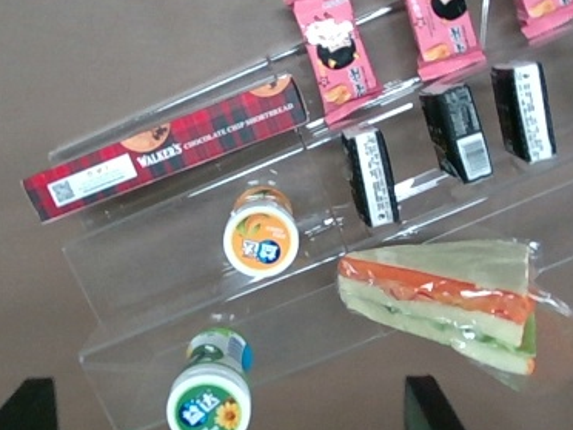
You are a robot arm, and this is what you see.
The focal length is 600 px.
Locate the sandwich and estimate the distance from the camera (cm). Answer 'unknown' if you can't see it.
(442, 298), 39.5cm
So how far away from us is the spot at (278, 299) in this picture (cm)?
62.2cm
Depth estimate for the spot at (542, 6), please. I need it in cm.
50.0cm
